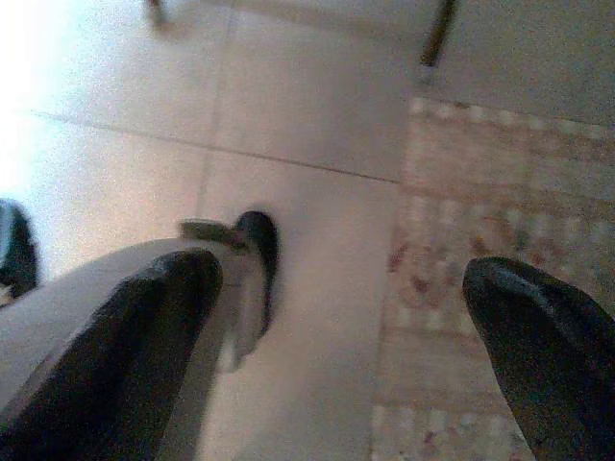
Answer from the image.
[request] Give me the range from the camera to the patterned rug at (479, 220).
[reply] 625 mm
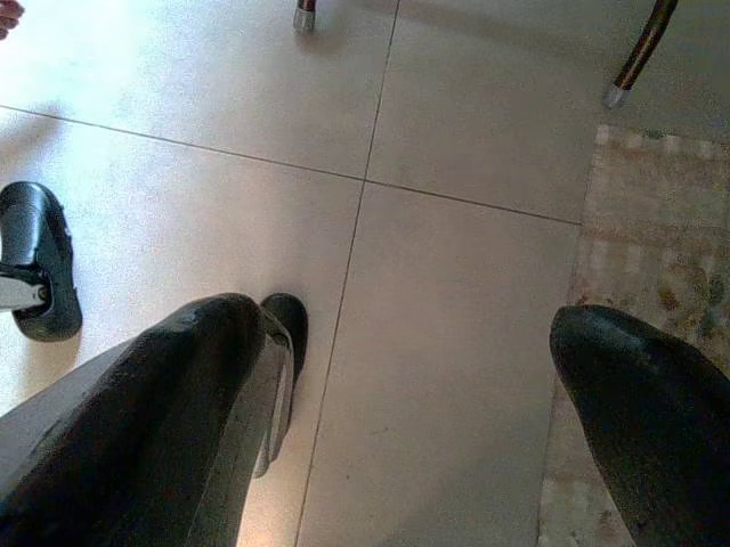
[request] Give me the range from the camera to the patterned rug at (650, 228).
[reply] 640 mm
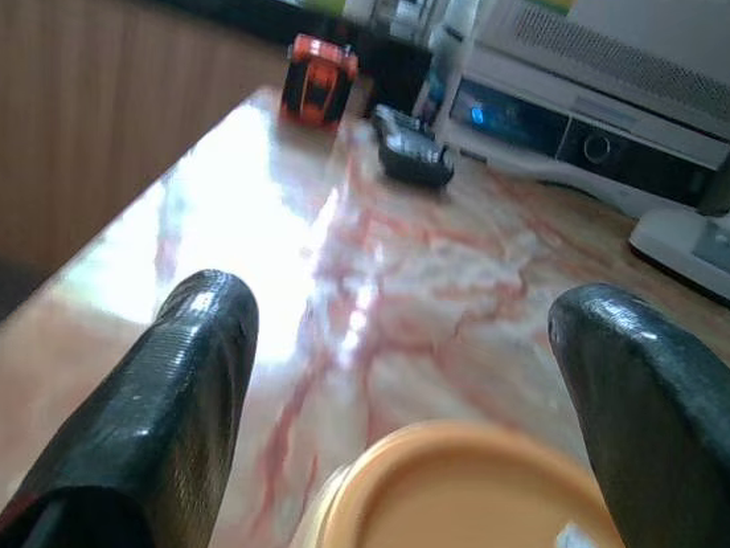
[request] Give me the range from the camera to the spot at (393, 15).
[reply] 936 mm
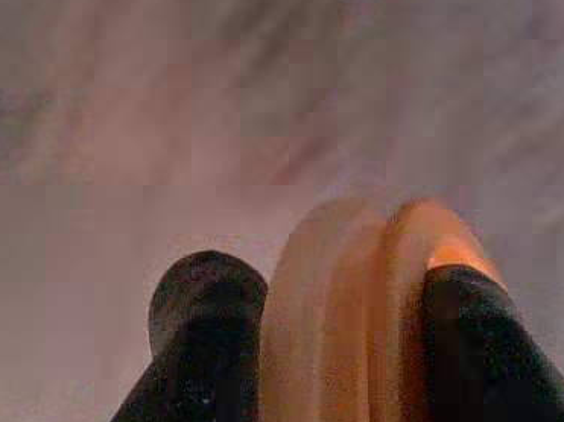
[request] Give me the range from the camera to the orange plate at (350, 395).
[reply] 69 mm
